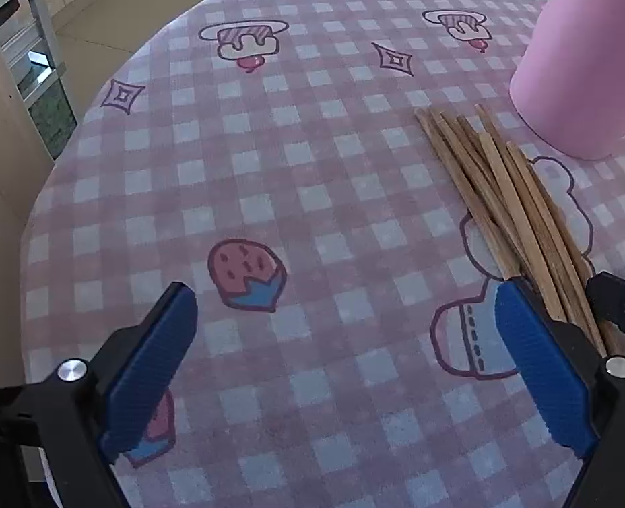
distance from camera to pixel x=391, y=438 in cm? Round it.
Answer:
13 cm
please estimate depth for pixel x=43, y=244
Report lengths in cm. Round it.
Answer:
15 cm
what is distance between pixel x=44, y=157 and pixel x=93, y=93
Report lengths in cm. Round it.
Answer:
104 cm
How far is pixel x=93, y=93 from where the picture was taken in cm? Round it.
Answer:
110 cm
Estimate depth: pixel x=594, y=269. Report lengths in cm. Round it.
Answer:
16 cm
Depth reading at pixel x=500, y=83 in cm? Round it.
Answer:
22 cm
